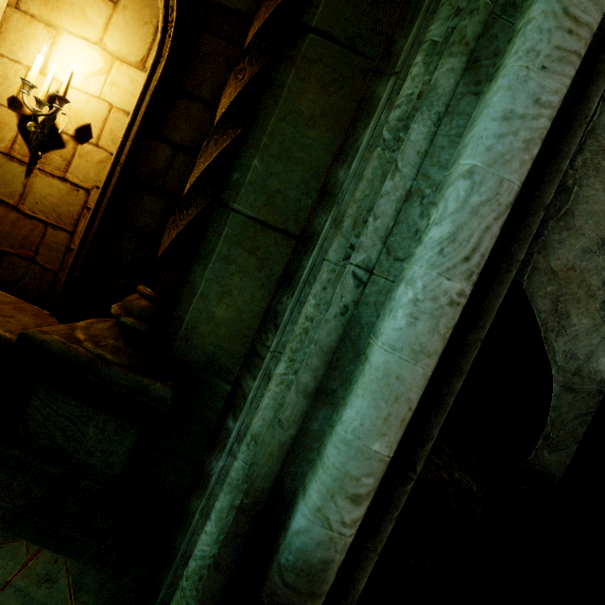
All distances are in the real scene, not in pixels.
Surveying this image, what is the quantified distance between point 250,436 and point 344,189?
1.05m

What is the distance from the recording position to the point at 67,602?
5.61 ft

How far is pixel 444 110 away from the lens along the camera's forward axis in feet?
2.57

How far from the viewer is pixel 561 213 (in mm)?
4562

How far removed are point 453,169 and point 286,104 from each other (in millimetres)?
1900

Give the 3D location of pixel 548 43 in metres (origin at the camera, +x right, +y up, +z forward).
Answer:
(0.55, 0.58, 0.68)

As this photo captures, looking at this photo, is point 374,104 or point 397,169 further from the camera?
point 374,104

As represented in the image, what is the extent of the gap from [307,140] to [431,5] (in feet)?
3.52

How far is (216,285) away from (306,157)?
3.82ft

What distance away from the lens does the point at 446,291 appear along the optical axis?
704mm

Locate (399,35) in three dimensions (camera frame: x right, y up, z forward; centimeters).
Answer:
(42, 117, 132)

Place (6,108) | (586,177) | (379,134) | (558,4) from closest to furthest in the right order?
1. (558,4)
2. (379,134)
3. (6,108)
4. (586,177)

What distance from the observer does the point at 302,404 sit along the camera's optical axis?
817 mm

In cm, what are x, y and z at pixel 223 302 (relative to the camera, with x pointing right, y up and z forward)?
(-60, 0, 229)

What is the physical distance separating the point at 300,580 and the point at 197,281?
1924 mm

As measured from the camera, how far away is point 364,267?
31.4 inches

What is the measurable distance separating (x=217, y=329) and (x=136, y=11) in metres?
3.26

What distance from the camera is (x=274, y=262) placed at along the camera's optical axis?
2271 millimetres

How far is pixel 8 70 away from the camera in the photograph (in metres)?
2.98

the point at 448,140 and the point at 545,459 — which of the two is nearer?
the point at 448,140

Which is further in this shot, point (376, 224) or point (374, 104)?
point (374, 104)

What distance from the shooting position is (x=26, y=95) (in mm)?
2854

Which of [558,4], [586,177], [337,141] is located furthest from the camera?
[586,177]
